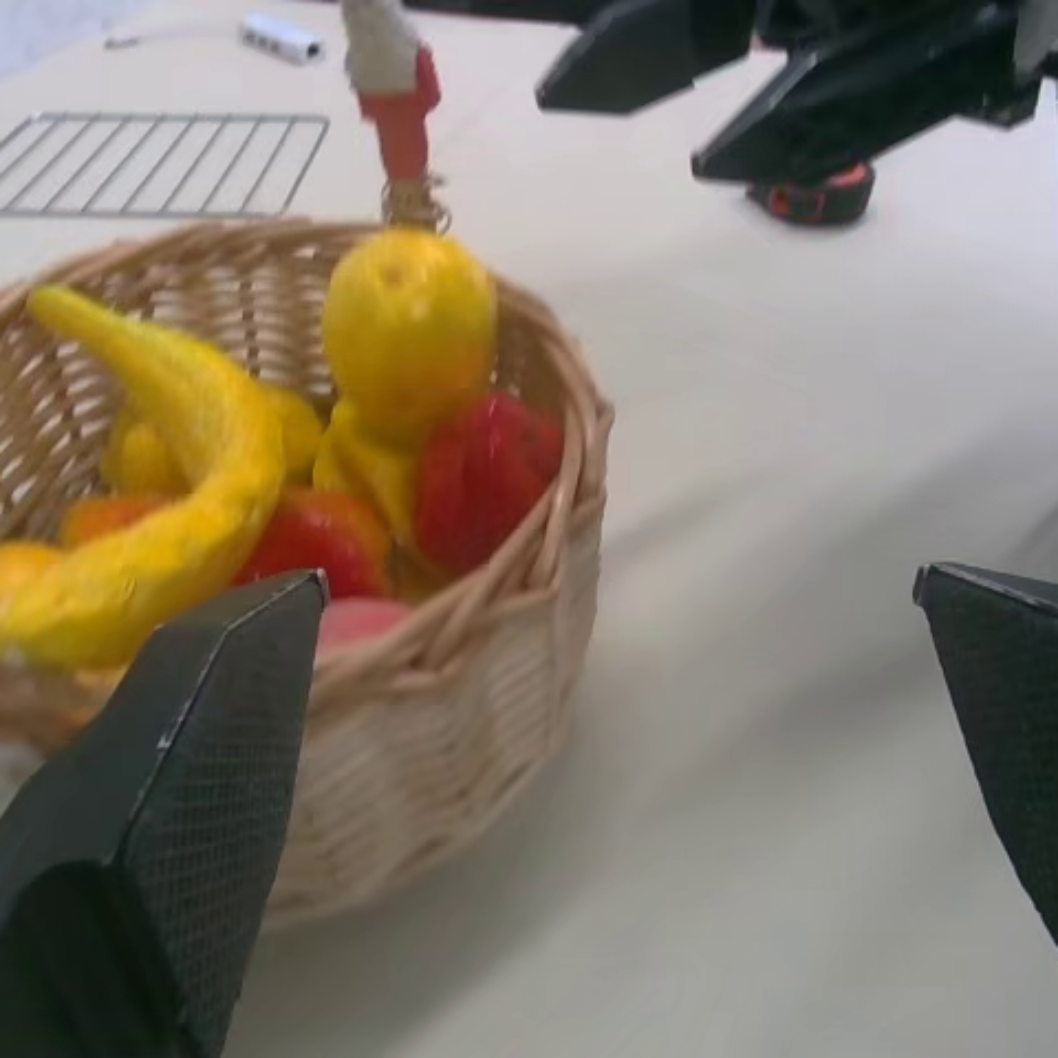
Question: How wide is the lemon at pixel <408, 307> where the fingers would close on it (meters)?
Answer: approx. 0.049 m

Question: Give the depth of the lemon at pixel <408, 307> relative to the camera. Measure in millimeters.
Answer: approx. 237 mm

